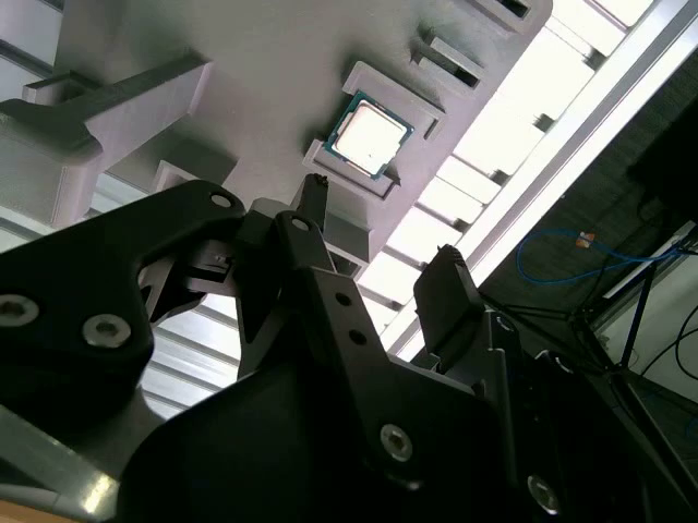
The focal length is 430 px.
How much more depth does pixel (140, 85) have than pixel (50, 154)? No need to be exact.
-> 5 centimeters
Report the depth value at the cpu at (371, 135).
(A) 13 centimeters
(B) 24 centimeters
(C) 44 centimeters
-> B
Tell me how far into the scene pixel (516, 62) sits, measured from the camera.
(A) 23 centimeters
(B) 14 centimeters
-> A
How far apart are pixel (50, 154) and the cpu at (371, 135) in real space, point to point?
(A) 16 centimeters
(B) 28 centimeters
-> A
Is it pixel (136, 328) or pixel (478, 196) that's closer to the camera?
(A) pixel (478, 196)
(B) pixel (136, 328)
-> B
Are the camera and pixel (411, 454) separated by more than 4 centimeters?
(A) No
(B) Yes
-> B
